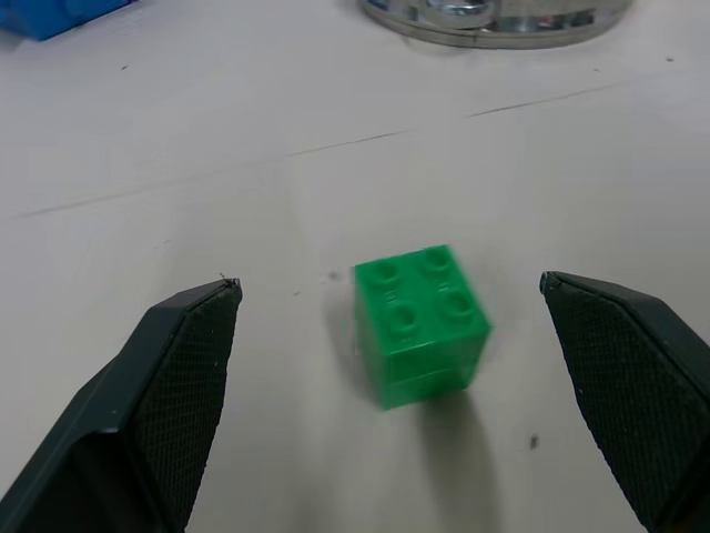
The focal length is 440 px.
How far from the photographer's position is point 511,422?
0.432 feet

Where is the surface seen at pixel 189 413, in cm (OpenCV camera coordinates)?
(-2.7, 2.4, 7.1)

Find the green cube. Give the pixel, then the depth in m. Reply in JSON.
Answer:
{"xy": [419, 325], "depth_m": 0.118}

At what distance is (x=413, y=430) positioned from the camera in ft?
0.438

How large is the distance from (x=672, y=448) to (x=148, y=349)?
7.8 centimetres

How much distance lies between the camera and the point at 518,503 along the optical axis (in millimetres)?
117

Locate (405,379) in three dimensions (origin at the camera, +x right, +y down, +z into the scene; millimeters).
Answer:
(14, 32, 126)

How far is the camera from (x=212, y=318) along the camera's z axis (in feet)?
0.274

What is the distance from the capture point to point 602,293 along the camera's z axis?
8.0 centimetres

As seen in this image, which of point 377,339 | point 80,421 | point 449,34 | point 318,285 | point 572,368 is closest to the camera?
point 80,421

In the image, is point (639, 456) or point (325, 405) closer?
point (639, 456)

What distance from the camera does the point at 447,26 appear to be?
0.284 meters

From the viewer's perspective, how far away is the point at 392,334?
11.6cm

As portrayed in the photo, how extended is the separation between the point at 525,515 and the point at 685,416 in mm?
71

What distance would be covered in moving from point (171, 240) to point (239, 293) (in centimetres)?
10.8

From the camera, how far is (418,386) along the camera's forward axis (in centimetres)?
13.2

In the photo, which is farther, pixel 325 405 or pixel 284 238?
pixel 284 238
